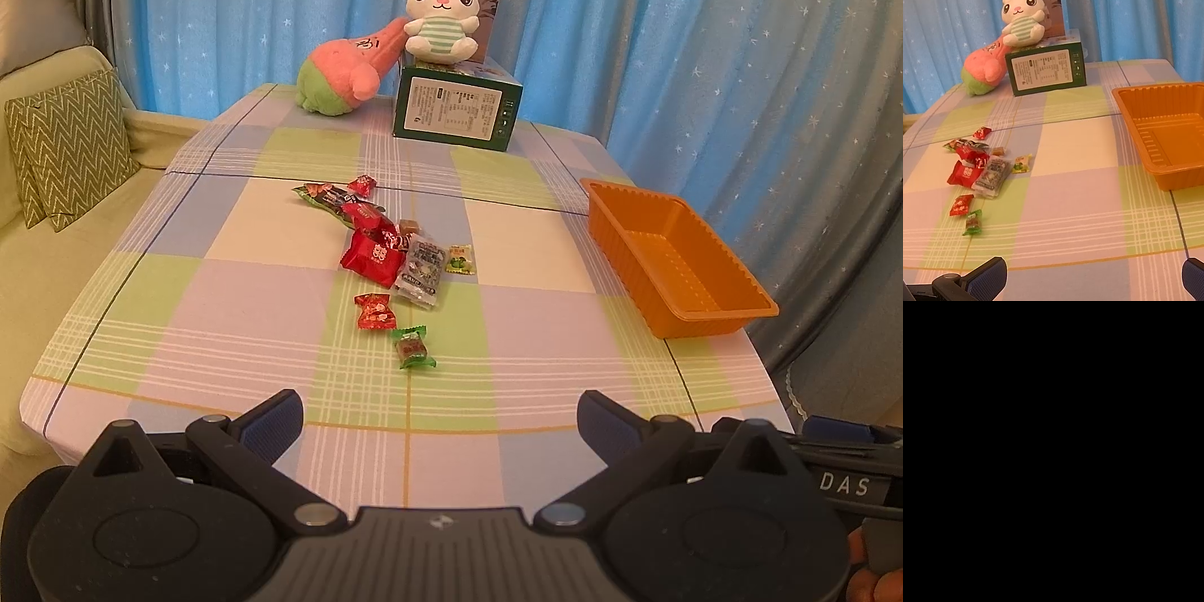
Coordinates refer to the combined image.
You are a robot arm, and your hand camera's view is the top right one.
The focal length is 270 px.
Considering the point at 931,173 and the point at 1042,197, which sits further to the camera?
the point at 931,173

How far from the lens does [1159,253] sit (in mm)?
287

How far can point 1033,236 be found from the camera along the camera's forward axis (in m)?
0.350

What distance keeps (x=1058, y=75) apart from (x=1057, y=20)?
0.198 meters

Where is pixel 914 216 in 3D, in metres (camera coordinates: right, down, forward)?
(-0.256, 0.107, 0.434)

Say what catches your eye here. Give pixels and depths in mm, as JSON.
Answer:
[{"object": "orange tray", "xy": [1194, 105], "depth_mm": 526}]

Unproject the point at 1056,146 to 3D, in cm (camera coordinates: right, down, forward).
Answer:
(0.6, -0.8, 51.6)

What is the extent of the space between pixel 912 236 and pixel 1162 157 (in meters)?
0.443

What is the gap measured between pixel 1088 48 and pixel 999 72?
0.344m

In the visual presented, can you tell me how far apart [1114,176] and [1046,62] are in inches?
16.13

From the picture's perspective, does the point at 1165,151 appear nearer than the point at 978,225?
No

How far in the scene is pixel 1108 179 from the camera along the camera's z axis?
0.414 metres

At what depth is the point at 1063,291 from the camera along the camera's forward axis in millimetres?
275

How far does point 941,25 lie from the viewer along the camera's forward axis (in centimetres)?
112.5

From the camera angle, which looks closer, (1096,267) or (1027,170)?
(1096,267)

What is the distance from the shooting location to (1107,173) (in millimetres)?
426

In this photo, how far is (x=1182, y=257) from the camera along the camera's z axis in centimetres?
27.5

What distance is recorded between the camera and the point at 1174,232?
1.002 ft
